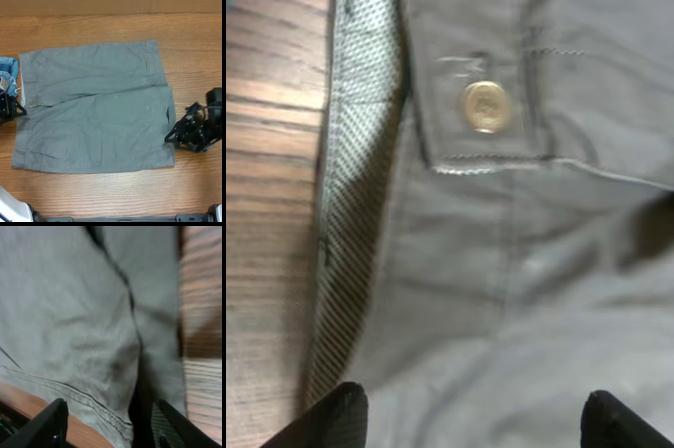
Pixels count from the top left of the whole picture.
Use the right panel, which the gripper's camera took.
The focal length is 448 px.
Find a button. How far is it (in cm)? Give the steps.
Pixel: (482, 107)
Edge pixels: (486, 81), (486, 132)
Span in pixels = 132 - 81 = 51 px
Real span: about 1.6 cm
Depth = focal length * real span / span in pixels = 448 * 1.6 / 51 = 14.1 cm
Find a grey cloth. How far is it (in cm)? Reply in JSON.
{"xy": [614, 302], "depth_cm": 19.9}
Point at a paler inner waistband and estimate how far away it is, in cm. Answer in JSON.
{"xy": [357, 207], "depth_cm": 14.3}
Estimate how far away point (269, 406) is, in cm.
15.5
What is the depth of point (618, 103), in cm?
17.1
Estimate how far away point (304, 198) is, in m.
0.137
